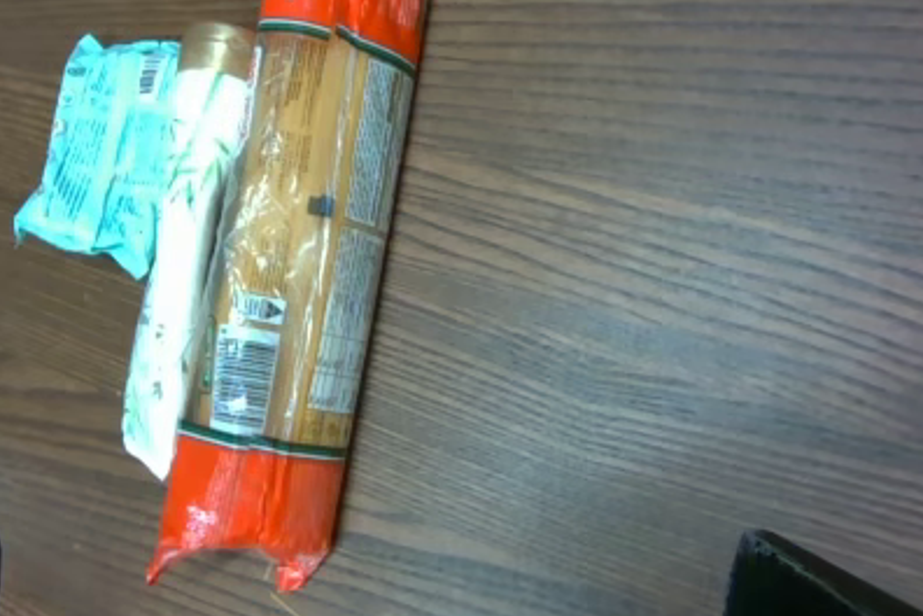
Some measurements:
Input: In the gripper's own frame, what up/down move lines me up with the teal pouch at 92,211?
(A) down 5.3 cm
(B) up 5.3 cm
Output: A
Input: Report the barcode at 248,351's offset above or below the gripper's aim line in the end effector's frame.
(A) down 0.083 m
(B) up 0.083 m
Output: A
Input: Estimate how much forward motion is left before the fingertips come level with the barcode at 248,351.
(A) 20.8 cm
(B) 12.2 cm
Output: A
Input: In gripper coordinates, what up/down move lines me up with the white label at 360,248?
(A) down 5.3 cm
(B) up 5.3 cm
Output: A
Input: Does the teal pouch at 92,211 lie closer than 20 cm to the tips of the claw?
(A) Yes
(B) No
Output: B
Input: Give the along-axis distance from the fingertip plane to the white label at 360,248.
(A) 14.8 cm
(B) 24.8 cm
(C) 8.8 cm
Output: B
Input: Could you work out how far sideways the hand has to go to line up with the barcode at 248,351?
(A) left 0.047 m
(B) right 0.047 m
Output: A
